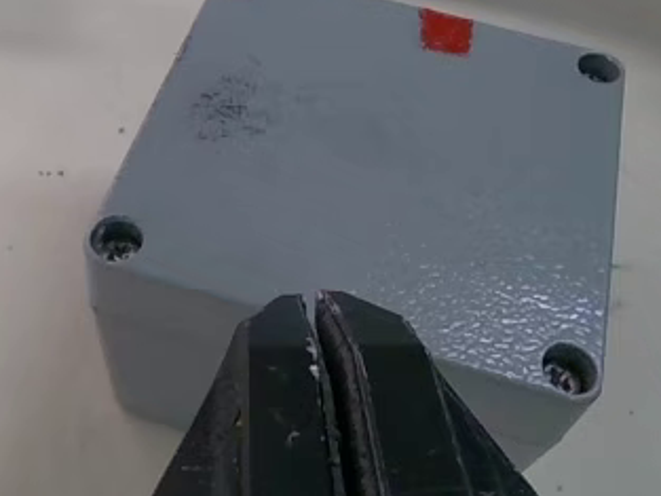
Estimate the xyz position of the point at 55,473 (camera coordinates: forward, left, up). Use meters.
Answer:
(0.152, 0.052, -0.043)

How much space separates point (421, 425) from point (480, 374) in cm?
4.8

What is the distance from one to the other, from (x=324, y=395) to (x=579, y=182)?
0.078 m

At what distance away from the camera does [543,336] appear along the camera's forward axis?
4.69 inches

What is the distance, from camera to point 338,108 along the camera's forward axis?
13.9cm

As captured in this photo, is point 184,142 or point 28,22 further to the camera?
point 28,22

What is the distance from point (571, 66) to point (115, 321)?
9.1 cm

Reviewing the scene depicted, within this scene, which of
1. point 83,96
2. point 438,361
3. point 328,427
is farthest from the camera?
point 83,96

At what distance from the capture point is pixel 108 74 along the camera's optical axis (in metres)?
0.208

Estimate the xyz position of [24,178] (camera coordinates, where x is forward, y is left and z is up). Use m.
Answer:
(0.187, 0.071, 0.016)

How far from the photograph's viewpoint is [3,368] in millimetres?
161

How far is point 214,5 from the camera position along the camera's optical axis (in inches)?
5.88

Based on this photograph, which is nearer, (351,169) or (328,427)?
(328,427)

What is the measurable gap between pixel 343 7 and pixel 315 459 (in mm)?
107

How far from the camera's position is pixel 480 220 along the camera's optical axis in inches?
5.10

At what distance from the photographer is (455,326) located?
11.8cm

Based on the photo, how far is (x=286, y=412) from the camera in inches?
2.74

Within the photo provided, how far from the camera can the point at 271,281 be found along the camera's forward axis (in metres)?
0.118

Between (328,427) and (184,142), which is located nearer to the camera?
(328,427)

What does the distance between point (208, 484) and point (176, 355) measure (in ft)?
0.219

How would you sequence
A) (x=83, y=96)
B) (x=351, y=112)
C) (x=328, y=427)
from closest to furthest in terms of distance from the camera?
(x=328, y=427) < (x=351, y=112) < (x=83, y=96)

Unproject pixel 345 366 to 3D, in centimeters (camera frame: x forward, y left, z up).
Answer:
(7.6, -0.1, -1.1)

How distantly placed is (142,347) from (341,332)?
59 mm
